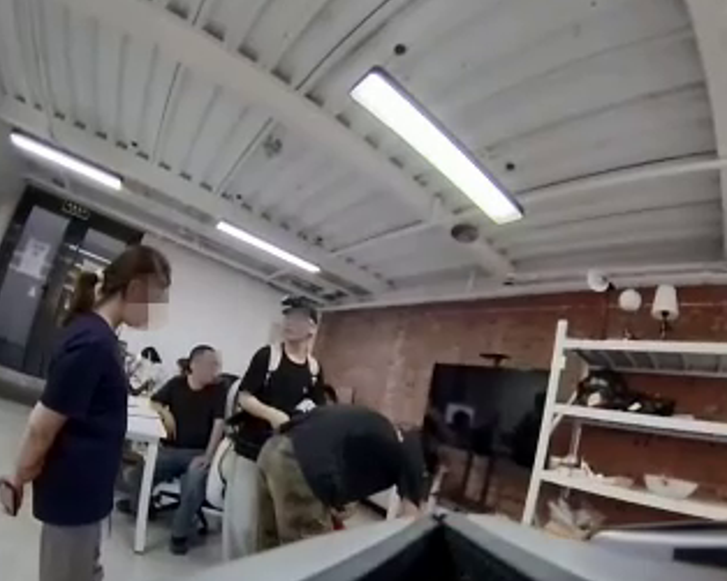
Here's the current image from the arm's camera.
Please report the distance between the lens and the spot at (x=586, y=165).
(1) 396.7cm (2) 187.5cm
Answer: 2
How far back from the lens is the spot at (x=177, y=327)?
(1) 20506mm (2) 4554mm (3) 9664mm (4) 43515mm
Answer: 2
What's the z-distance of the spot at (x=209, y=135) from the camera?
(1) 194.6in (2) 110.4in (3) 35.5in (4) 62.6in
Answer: 2
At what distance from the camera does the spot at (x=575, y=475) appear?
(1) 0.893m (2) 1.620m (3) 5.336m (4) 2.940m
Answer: 2
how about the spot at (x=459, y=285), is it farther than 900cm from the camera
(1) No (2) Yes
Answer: 1
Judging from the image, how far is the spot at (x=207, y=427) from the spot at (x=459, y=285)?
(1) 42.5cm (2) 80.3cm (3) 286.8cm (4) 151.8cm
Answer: 3
